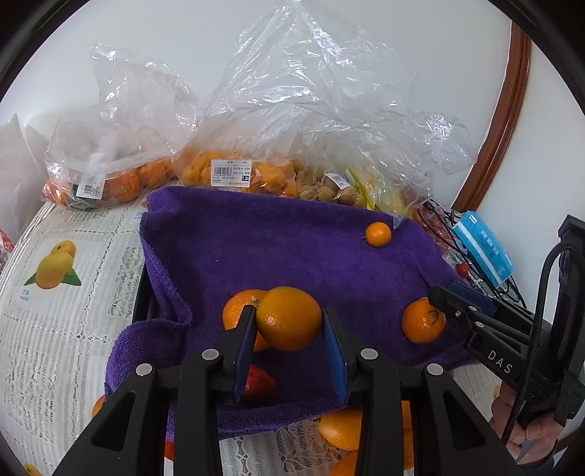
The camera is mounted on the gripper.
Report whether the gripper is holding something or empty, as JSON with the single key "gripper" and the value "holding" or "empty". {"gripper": "holding"}
If you measured from the camera, would the purple towel at [278, 249] or the point at [470, 241] be closer? Reply in plain English. I'd say the purple towel at [278, 249].
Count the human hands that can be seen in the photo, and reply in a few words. One hand
Would you say the point at [317, 127] is behind the point at [228, 365], depth-wise, from the camera's view? Write 1 for yes and 0 for no. 1
When you look at this photo, can you tell me which of the two, the small orange at [378, 234] or the small red fruit at [260, 383], is positioned farther away from the camera that took it? Reply in plain English. It would be the small orange.
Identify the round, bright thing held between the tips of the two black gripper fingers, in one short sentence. It is an orange citrus fruit.
quick check: the point at [463, 291] or the point at [329, 248] closer to cam? Reply in plain English. The point at [463, 291] is nearer.
